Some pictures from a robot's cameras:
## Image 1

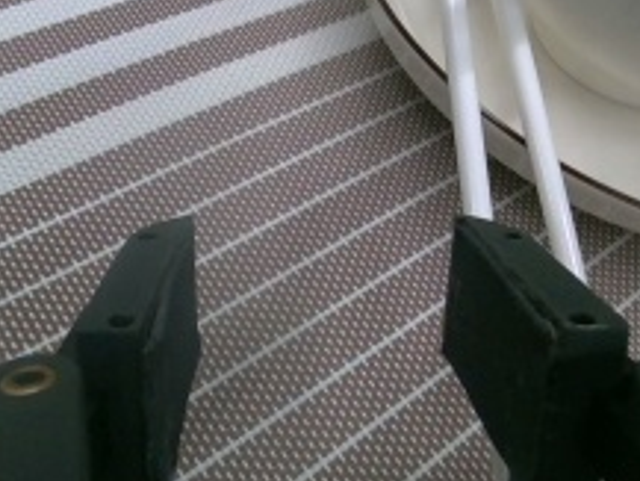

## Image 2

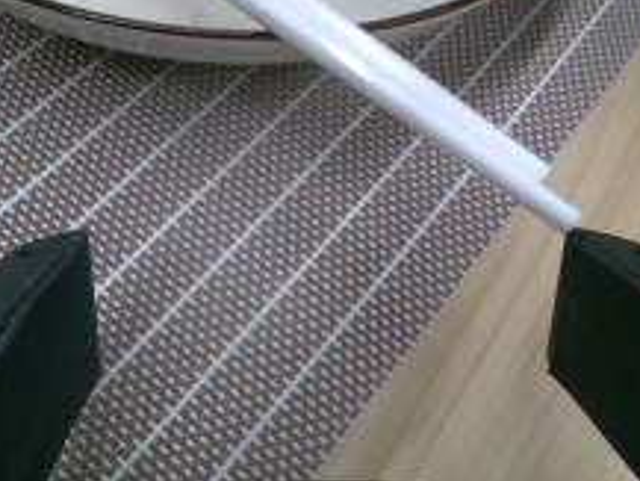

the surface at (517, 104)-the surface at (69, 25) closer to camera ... the surface at (69, 25)
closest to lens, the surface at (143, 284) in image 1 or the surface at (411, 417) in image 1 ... the surface at (143, 284) in image 1
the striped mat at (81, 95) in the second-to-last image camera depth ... 16.0 cm
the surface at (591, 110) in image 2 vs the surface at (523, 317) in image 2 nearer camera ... the surface at (523, 317) in image 2
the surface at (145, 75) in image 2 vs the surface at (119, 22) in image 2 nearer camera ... the surface at (119, 22) in image 2
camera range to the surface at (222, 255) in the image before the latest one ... 14.8 cm
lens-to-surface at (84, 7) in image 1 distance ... 17.5 cm
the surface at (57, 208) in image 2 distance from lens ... 12.1 cm
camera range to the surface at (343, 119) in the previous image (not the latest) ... 17.7 cm
